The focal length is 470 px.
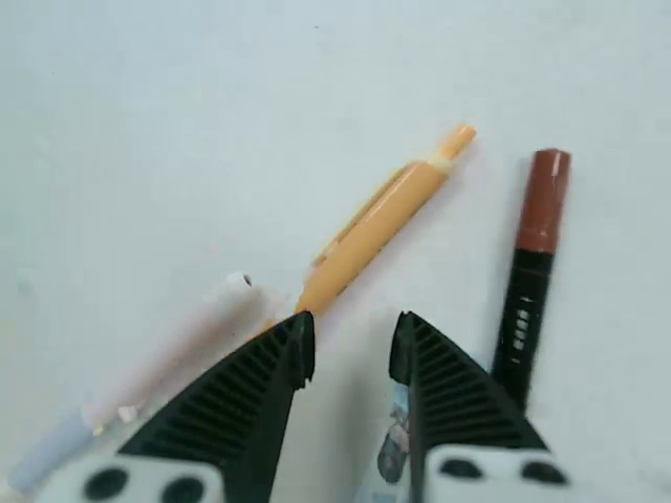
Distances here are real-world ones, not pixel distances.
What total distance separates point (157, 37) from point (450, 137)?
0.121 metres

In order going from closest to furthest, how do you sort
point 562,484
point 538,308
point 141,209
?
point 562,484, point 538,308, point 141,209

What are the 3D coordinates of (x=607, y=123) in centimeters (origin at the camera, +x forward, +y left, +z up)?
(12.7, -7.0, 3.5)

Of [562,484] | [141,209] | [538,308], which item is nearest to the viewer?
[562,484]

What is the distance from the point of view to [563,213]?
0.428 ft

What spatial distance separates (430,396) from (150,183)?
0.136m

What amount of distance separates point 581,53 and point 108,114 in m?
0.169

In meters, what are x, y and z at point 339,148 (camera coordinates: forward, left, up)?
(0.154, 0.002, 0.034)

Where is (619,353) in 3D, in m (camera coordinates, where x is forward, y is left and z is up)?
(0.125, -0.072, -0.027)

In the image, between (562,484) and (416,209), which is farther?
(416,209)

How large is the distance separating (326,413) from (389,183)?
0.077m

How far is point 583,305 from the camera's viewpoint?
12.9 centimetres

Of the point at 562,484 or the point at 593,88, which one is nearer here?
the point at 562,484

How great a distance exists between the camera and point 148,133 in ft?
0.597

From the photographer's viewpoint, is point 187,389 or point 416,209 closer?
point 187,389

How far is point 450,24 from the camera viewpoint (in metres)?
0.142

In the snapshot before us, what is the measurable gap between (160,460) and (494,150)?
0.114 meters

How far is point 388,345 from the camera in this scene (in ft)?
0.487

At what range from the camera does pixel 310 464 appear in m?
0.158

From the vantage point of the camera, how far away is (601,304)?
12.7cm

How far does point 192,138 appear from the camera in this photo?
0.575 ft

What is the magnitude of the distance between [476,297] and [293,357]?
5.6 cm

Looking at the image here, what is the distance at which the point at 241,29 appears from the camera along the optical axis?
16.8 centimetres
